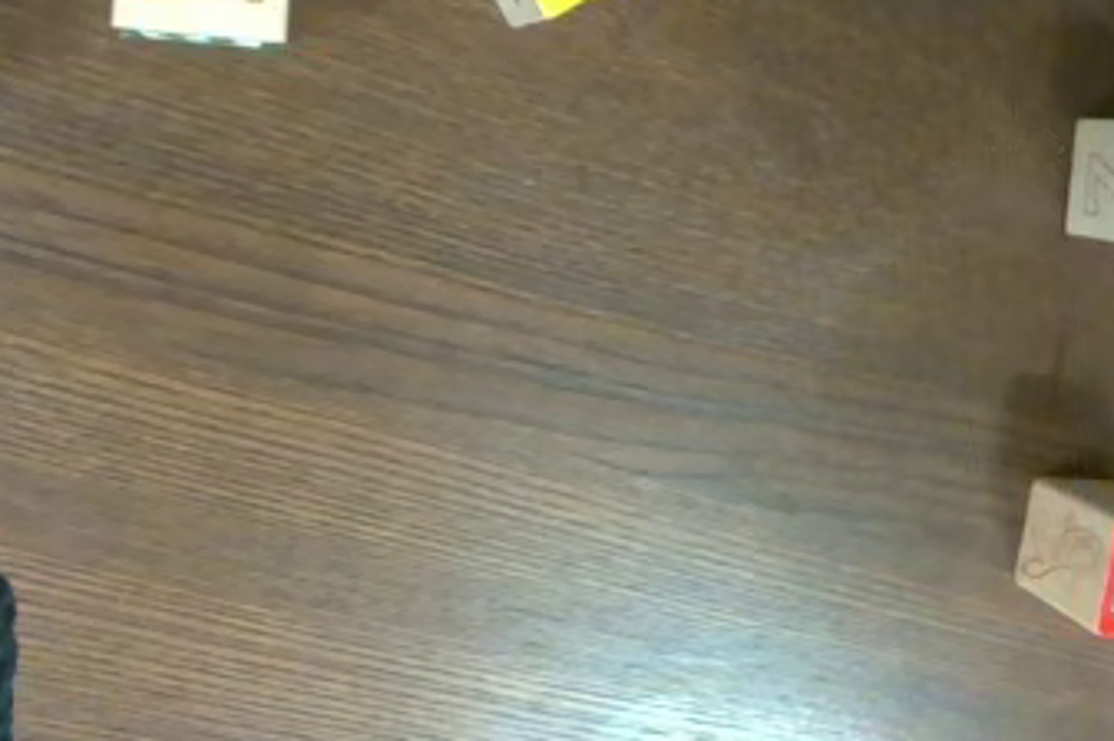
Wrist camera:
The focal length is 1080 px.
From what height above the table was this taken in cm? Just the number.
23.4
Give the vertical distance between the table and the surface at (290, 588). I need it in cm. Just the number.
0.0
